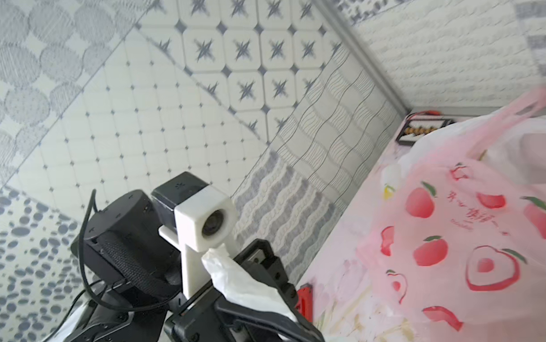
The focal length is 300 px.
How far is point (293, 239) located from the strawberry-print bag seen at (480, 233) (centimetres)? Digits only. 51.4
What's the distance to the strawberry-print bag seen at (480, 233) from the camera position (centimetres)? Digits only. 36.3
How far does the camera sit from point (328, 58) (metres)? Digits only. 0.774
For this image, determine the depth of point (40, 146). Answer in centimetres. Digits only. 63.2
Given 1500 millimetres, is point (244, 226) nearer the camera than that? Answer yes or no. Yes.
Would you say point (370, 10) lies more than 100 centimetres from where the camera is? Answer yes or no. No.
